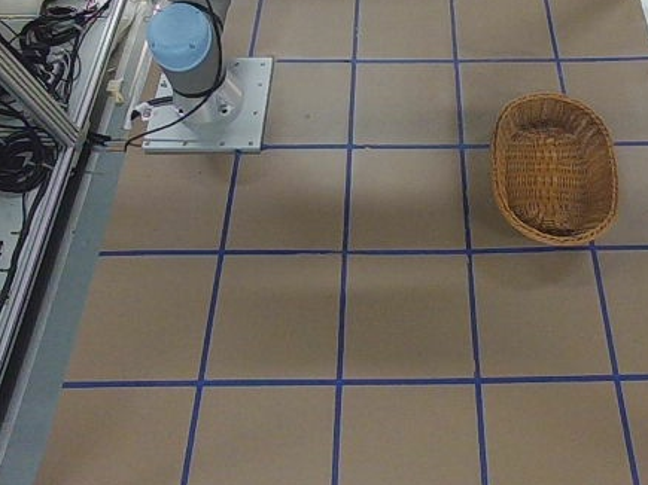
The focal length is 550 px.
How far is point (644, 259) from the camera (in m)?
1.051
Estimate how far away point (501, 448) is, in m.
0.893
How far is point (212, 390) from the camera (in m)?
0.942
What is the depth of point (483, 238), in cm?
107.5
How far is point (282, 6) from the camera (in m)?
1.392
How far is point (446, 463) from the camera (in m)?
0.885
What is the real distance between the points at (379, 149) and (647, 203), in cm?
56.0
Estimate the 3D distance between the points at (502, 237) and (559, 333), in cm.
20.6
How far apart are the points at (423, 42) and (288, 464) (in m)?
0.937
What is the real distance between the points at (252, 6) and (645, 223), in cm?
105.3
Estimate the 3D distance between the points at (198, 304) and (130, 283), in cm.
14.3
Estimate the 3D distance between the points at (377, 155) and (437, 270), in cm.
28.3
